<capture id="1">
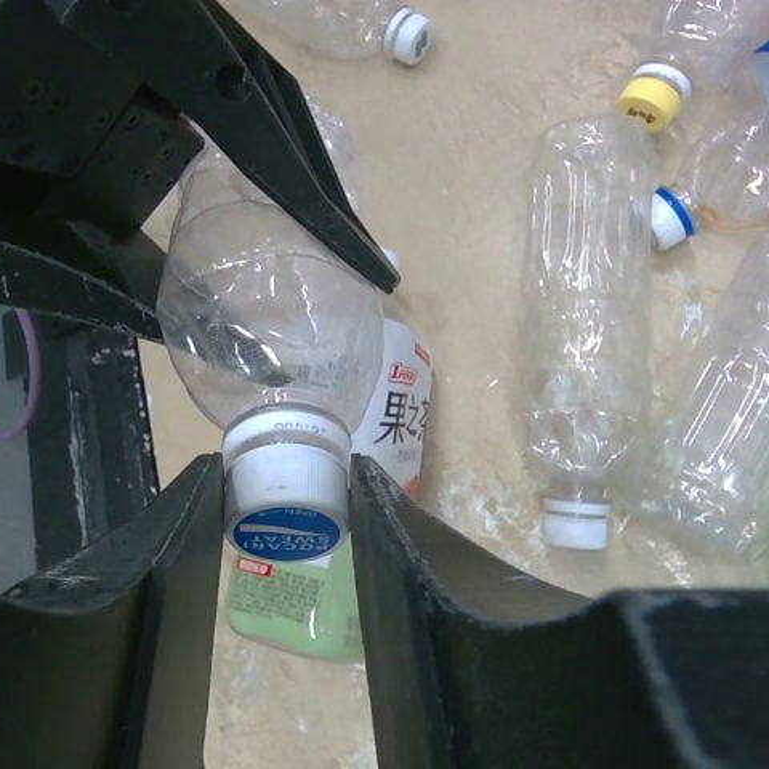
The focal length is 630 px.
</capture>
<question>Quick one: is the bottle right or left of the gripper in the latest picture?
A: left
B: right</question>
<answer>B</answer>
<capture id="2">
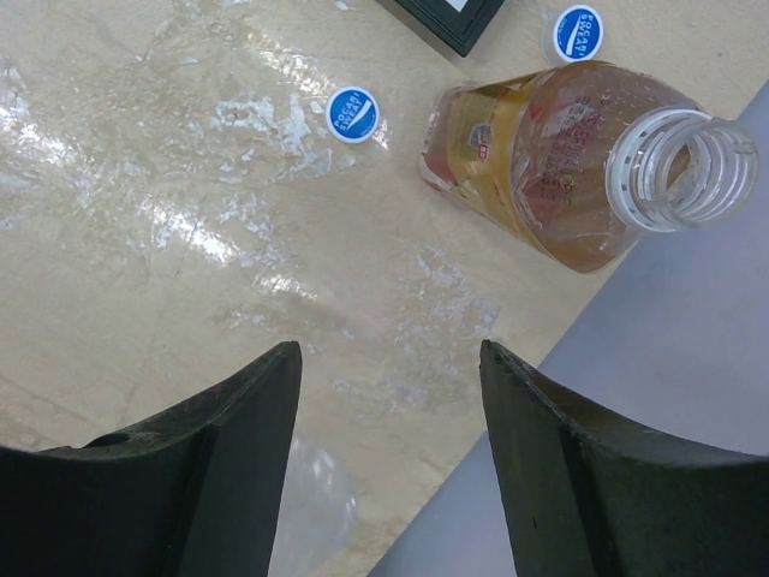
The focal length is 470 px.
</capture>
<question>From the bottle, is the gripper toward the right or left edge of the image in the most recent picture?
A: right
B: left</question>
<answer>B</answer>
